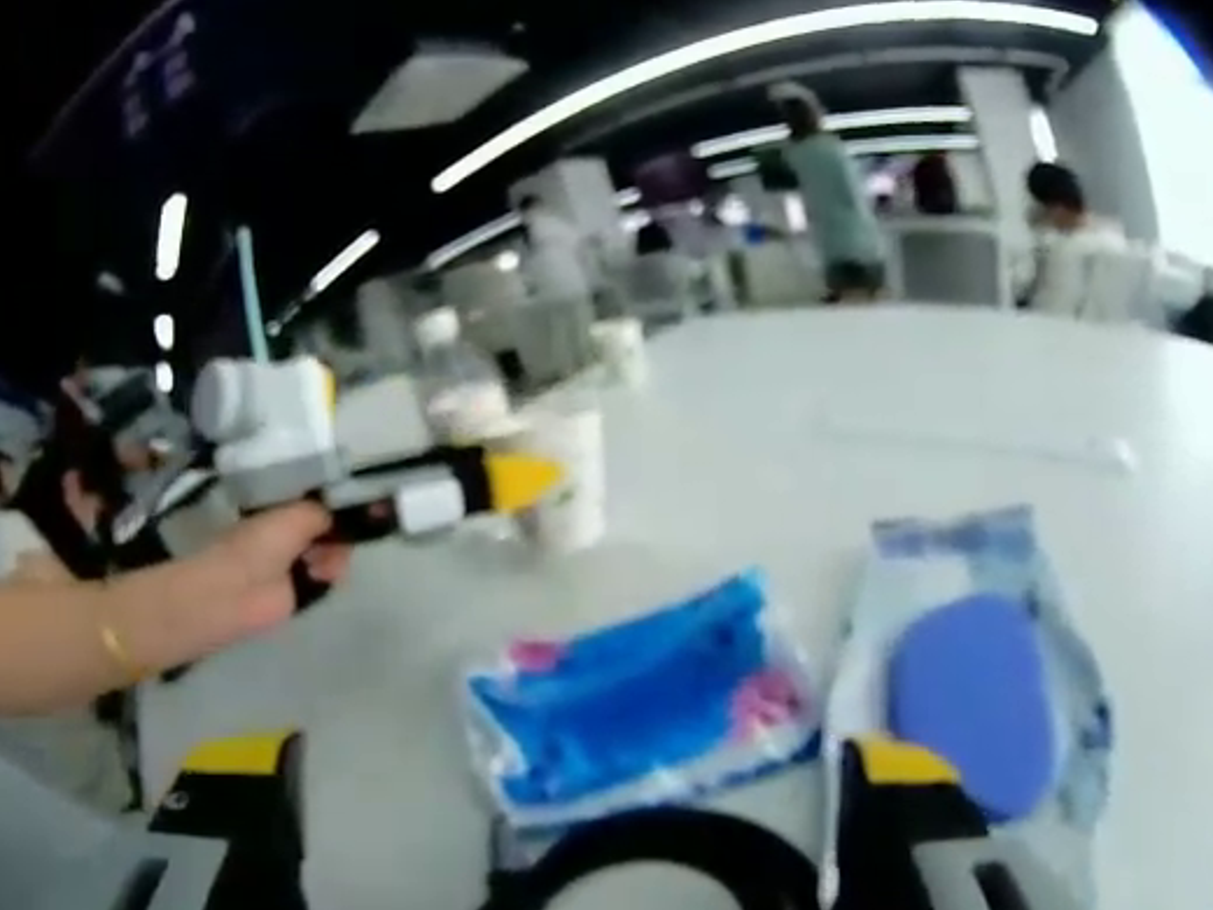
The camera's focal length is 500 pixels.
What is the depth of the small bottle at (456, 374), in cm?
36.2
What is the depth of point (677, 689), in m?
0.18
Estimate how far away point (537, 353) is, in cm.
405.8
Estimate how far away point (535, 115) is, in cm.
324.8
